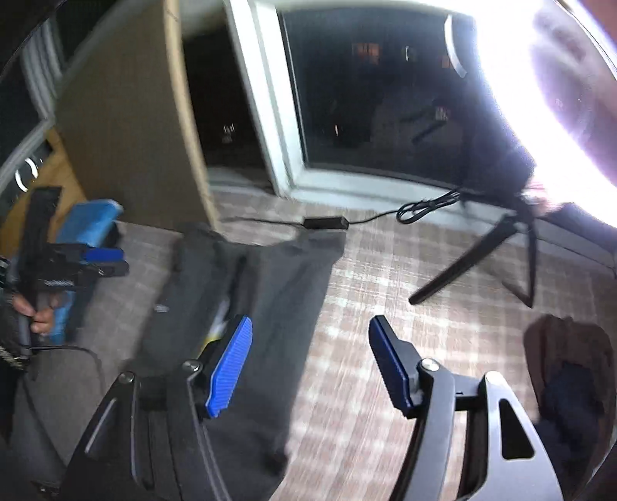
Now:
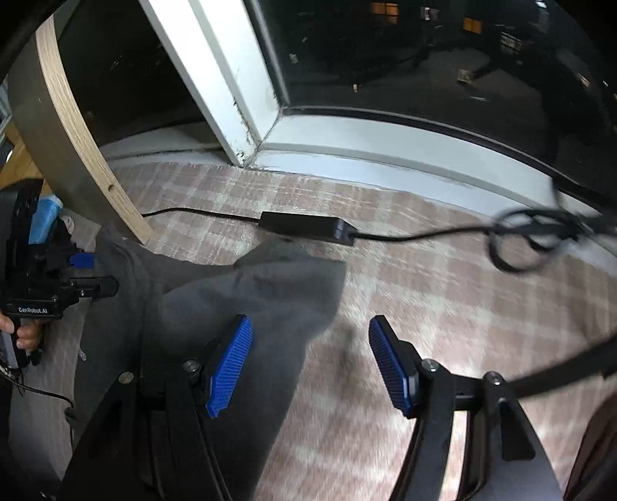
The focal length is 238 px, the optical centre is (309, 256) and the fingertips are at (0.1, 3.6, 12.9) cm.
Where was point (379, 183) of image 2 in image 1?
[358, 206]
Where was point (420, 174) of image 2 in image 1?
[381, 201]
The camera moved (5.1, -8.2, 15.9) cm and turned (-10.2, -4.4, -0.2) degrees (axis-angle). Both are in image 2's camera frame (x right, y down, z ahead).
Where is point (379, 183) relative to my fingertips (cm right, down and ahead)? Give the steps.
Match in image 1: (358, 206)
Lens distortion: too large to triangulate
Depth by eye ~ 19.1 cm
Right of the camera ~ 6.0 cm
Down from the camera ~ -6.3 cm
Offset = (right, down, depth) - fingertips = (6.0, -6.3, 19.1) - (0.1, 3.6, 12.9) = (5.9, -9.9, 6.2) cm
Is that point where the fingertips would close? no
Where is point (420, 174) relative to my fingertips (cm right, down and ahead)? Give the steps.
Match in image 1: (381, 201)
Lens distortion: too large to triangulate
Depth by eye ~ 18.3 cm
Right of the camera ~ 9.8 cm
Down from the camera ~ -7.1 cm
Offset = (right, down, depth) - fingertips = (9.8, -7.1, 18.3) - (0.1, 3.6, 12.9) = (9.7, -10.7, 5.4) cm
Is that point where the fingertips would close? no
